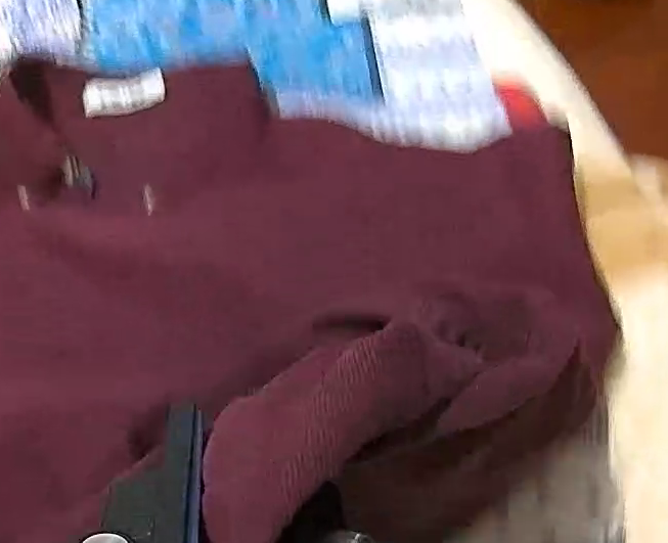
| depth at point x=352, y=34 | 51 cm. |
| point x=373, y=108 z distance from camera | 44 cm. |
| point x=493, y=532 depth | 23 cm. |
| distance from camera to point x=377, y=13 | 51 cm. |
